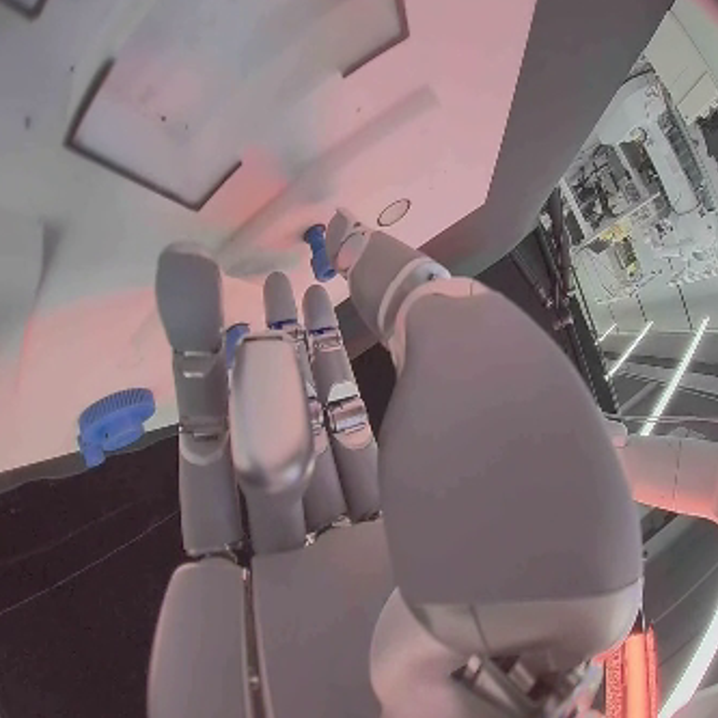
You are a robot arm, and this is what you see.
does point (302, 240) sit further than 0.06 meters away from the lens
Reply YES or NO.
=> YES
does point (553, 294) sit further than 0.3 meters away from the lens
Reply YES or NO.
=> YES
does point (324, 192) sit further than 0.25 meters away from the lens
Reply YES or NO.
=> NO
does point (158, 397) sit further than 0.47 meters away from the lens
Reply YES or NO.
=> NO
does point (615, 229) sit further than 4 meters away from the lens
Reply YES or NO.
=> NO
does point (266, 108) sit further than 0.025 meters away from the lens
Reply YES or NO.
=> YES
